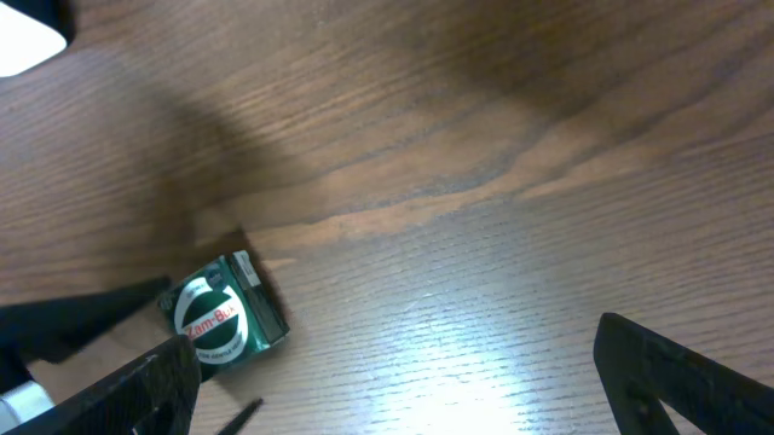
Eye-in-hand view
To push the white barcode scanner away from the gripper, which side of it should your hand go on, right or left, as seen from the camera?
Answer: right
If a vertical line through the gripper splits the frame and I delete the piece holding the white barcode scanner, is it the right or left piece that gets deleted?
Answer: left
